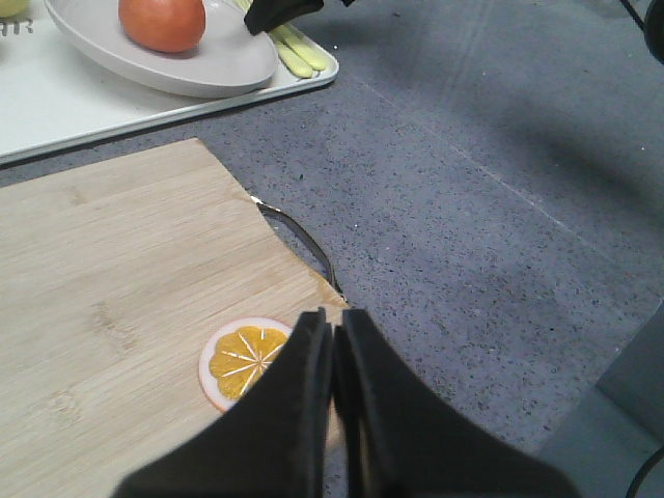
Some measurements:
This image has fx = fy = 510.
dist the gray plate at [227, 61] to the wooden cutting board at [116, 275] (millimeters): 286
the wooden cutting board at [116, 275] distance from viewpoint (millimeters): 290
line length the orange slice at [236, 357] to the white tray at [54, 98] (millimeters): 286
